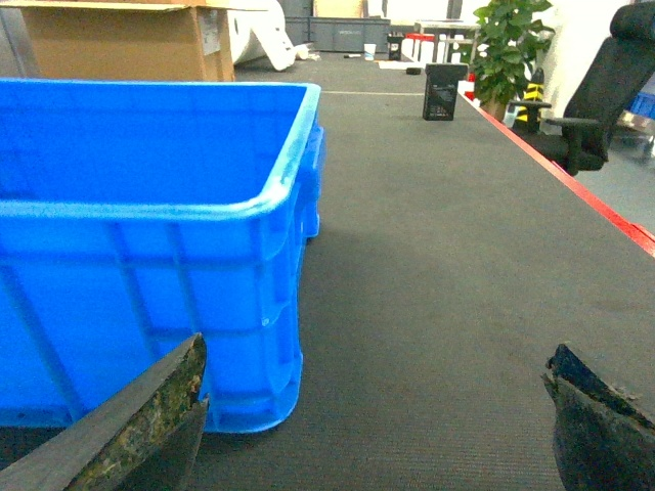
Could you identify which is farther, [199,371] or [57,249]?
[57,249]

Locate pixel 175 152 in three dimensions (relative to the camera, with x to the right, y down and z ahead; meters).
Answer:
(-0.187, -0.121, 0.487)

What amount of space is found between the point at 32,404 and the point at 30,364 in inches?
1.61

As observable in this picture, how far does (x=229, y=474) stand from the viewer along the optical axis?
0.831 feet

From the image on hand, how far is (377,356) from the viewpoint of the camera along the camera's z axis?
33.7 cm

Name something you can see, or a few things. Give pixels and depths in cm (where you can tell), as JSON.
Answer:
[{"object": "small black bin", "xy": [442, 93], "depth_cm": 102.1}, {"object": "potted plant", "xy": [507, 46]}, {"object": "black office chair", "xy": [603, 93]}]

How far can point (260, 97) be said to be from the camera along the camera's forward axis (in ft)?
1.478

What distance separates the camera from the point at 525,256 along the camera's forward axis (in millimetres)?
482

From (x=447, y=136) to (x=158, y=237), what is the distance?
865mm

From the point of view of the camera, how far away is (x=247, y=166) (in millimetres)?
494

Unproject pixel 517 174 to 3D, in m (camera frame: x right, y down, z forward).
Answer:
(0.331, -0.144, 0.737)

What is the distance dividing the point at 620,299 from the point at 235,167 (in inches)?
17.33

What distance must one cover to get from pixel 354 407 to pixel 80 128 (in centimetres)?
44.1

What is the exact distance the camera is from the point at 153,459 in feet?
0.242

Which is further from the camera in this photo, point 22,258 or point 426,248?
point 426,248

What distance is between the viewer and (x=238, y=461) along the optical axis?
0.260 m

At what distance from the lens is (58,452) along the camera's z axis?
0.070 metres

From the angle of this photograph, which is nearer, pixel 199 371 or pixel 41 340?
pixel 199 371
